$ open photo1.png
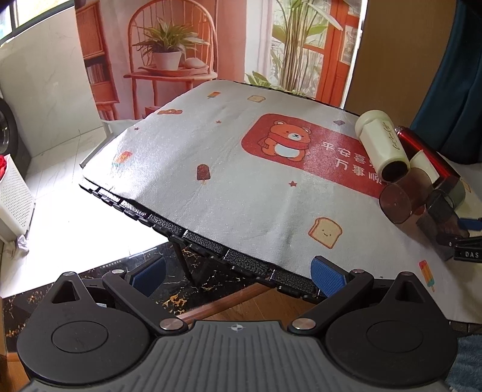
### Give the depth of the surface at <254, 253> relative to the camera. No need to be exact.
roughly 26 cm

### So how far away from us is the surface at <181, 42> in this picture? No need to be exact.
roughly 66 cm

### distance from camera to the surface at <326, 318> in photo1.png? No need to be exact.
roughly 6 cm

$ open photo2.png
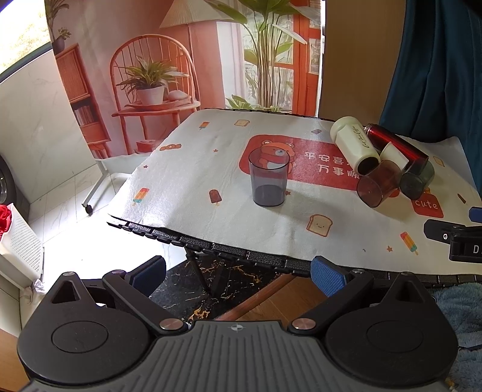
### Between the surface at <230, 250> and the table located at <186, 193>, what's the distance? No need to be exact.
roughly 16 cm

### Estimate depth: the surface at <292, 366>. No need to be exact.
roughly 4 cm

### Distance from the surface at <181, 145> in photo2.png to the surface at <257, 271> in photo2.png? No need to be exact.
roughly 53 cm

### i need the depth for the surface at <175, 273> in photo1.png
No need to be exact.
roughly 72 cm

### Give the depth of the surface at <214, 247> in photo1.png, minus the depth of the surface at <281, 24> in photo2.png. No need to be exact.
-32 cm

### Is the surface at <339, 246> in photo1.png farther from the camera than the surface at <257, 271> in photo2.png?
no

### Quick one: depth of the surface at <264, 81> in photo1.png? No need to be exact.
roughly 73 cm

